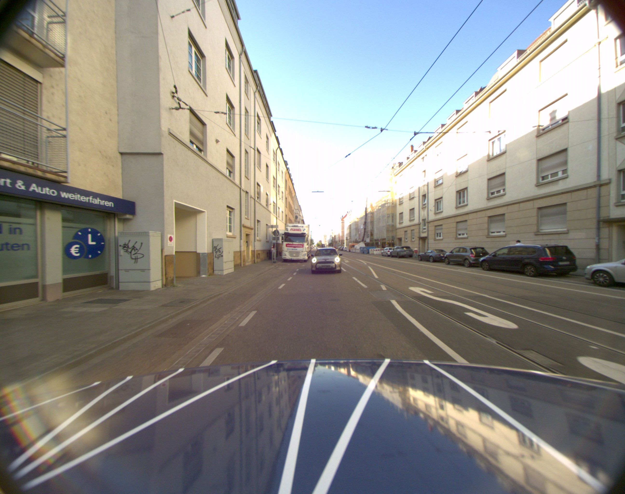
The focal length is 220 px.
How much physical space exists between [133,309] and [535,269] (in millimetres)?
16589

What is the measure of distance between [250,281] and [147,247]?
14.6ft

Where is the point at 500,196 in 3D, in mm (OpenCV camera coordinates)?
(14938, -4250, 17586)

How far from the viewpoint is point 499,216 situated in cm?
1798

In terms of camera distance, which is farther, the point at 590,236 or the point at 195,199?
the point at 590,236

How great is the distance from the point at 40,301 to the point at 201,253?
524 cm

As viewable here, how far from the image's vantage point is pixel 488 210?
61.8 feet

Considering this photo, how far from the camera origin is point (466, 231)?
2185cm

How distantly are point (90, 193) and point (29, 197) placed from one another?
6.09 feet

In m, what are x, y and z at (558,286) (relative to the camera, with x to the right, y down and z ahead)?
(9.78, 1.50, 8.79)

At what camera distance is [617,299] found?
21.3 ft

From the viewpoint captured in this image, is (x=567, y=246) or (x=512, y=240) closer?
(x=567, y=246)

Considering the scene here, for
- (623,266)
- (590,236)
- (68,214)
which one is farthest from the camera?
(590,236)

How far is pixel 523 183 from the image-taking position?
1573 cm

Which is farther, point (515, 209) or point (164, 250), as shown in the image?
point (515, 209)

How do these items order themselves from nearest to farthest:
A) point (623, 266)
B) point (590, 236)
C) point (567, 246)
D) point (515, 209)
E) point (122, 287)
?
1. point (122, 287)
2. point (623, 266)
3. point (590, 236)
4. point (567, 246)
5. point (515, 209)

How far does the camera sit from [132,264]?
6.83 meters

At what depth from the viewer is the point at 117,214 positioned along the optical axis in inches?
265

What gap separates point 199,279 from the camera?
1019 centimetres

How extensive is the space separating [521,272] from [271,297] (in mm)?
13193

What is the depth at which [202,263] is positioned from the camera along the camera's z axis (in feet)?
33.5

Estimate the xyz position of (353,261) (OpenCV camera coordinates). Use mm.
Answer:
(3949, 1184, 21544)

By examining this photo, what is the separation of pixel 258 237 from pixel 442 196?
21.4m
